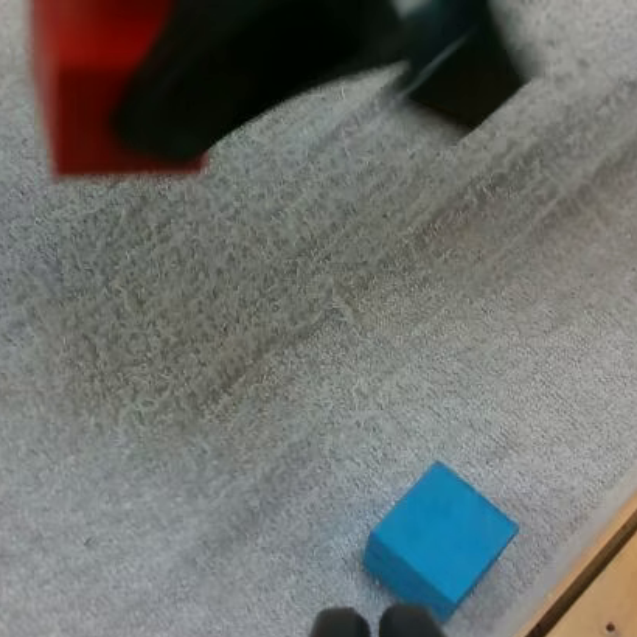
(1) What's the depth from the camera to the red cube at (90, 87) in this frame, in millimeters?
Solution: 215
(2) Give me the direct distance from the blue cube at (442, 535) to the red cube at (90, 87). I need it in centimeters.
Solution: 19.7
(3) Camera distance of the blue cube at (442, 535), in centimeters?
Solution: 33.9
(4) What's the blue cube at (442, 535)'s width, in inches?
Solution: 1.6
